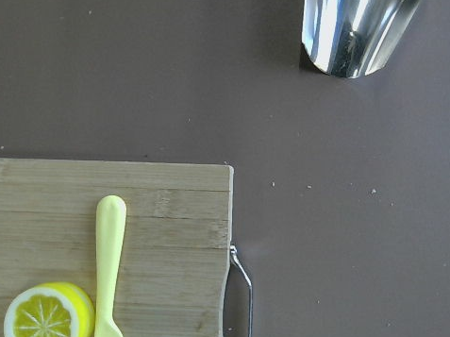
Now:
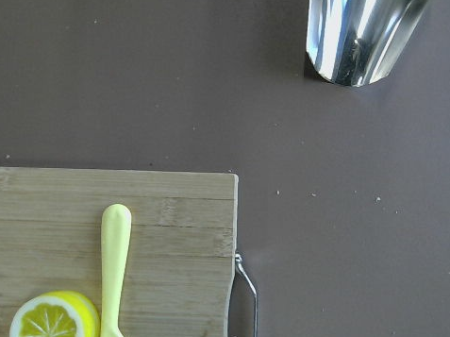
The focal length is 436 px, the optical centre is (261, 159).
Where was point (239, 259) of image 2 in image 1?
[234, 250]
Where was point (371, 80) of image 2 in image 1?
[367, 72]
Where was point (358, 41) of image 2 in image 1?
[353, 33]
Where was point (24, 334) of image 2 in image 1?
[18, 325]
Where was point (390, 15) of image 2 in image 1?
[385, 7]
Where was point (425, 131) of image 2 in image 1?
[420, 123]
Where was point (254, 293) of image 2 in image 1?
[249, 284]
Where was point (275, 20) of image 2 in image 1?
[270, 11]
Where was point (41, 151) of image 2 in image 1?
[35, 142]
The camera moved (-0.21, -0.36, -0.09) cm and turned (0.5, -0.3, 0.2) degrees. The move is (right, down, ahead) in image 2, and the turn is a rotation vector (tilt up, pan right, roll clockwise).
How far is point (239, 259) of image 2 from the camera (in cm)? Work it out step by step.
Same point in image 1: (234, 250)
Lens distortion: small
With the camera's turn undone = (234, 250) rotated by (-0.5, 0.3, -0.2) degrees = (237, 254)
Parallax in y = 254 − 259 = -5 px, too small to triangulate
Depth by eye ≈ 34.8 cm
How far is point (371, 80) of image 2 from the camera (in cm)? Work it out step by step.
Same point in image 1: (367, 72)
Lens distortion: small
With the camera's turn undone = (367, 72) rotated by (-0.5, 0.3, -0.2) degrees = (369, 75)
Parallax in y = 75 − 80 = -5 px, too small to triangulate
Depth by eye ≈ 34.5 cm
